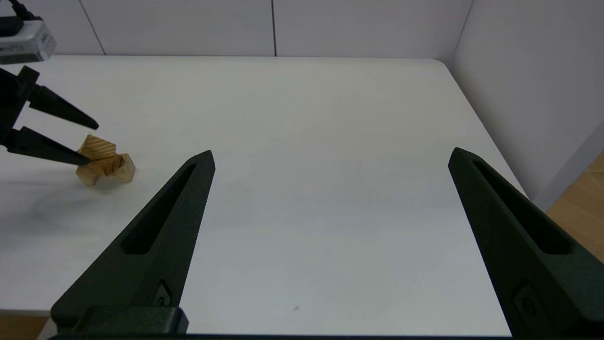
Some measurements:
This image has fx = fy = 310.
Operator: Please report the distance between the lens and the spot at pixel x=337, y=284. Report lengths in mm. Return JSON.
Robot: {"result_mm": 307}
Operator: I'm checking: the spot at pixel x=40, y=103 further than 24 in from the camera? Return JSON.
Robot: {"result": false}
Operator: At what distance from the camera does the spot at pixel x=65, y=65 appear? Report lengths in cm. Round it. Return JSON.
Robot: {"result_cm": 66}
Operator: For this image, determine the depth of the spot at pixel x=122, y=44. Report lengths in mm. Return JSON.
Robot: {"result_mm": 667}
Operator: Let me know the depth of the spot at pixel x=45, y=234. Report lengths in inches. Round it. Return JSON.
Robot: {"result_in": 14}
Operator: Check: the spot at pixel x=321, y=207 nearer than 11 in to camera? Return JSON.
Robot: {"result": false}
